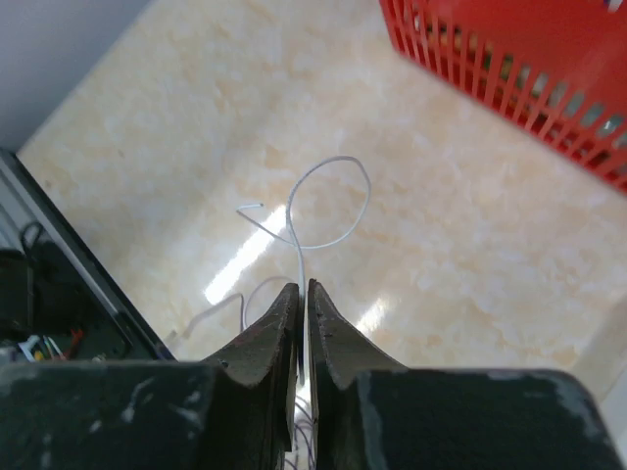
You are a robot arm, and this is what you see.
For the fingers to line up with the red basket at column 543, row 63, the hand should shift 17.0cm right.
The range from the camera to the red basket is 27.4cm.
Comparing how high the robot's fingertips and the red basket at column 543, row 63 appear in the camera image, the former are lower.
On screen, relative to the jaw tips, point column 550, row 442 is lower.
